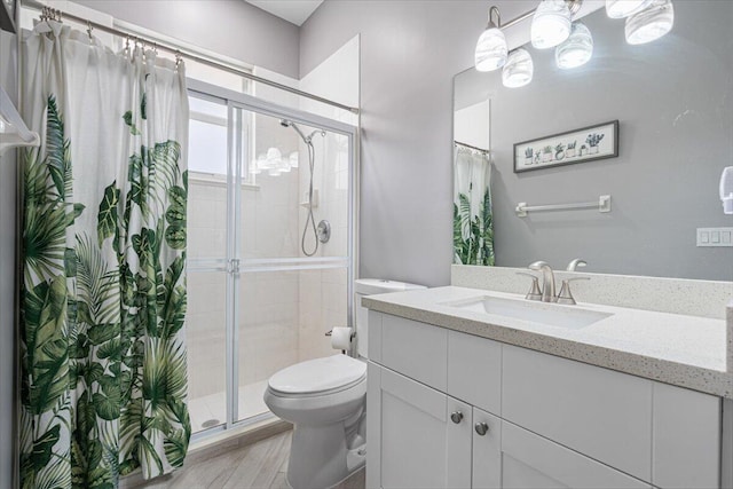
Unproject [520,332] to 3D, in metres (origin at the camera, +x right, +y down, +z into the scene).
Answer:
(0.37, 0.21, 0.81)

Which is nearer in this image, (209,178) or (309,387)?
(309,387)

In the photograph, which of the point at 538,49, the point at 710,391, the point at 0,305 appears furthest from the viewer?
the point at 538,49

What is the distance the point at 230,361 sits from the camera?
1.91 meters

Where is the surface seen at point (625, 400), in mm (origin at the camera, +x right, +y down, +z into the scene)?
(499, 299, 651)

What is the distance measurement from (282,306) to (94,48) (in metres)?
1.57

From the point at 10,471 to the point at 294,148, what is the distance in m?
1.90

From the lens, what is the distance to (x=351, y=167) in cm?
232

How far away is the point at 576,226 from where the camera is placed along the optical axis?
4.08 feet

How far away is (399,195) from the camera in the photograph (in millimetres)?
2002

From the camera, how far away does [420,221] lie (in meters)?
1.86

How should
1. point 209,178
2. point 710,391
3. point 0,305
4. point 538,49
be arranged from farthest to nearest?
point 209,178, point 538,49, point 0,305, point 710,391

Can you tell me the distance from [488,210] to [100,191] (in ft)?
5.54

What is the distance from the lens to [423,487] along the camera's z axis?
105cm

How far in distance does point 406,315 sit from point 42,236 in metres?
1.38

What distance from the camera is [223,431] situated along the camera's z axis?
1.85 meters

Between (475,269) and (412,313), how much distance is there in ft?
1.94

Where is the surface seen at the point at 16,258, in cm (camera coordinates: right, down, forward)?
(-131, 5, 127)

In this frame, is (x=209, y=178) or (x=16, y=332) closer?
(x=16, y=332)

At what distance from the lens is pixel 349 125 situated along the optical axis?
90.7 inches

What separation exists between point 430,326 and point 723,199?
0.87 meters

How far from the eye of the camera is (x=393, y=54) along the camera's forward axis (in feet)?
6.71
